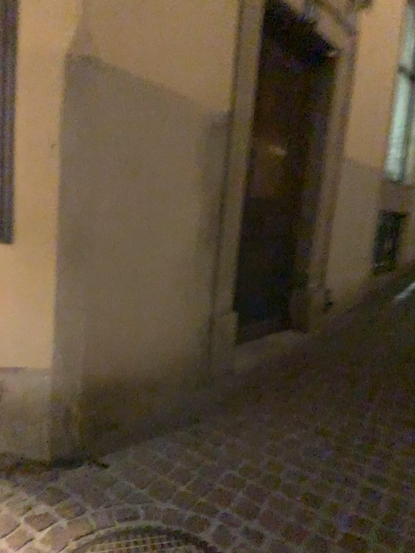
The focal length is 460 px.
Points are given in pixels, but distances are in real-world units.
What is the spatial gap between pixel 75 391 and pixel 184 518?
673mm

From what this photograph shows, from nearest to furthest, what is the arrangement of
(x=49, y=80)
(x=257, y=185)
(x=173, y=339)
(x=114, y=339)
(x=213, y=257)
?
(x=49, y=80) → (x=114, y=339) → (x=173, y=339) → (x=213, y=257) → (x=257, y=185)

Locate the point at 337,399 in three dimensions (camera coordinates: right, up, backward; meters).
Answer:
(0.78, -0.77, -2.73)

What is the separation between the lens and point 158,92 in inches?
78.7

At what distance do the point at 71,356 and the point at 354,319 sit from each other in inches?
122

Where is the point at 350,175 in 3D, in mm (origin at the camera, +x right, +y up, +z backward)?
(1244, 828, -3977)

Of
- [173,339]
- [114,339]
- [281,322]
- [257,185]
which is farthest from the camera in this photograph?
[281,322]

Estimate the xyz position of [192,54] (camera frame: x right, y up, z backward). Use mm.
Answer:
(-67, 1008, -2135)

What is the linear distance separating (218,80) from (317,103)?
1.56 meters

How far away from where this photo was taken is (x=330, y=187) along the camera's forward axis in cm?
377

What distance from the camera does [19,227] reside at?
1.87 meters

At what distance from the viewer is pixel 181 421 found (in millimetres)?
2367

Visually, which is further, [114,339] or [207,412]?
[207,412]

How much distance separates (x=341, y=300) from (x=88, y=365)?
288 centimetres

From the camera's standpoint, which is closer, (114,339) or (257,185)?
(114,339)

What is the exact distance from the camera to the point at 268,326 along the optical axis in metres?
3.60

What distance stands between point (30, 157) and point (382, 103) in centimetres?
336

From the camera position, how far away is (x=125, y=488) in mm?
1867

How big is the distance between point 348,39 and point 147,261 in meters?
2.65

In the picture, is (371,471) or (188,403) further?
(188,403)

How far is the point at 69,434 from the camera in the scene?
1994 millimetres

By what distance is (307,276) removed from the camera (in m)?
3.85

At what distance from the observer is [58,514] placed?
1.70 m
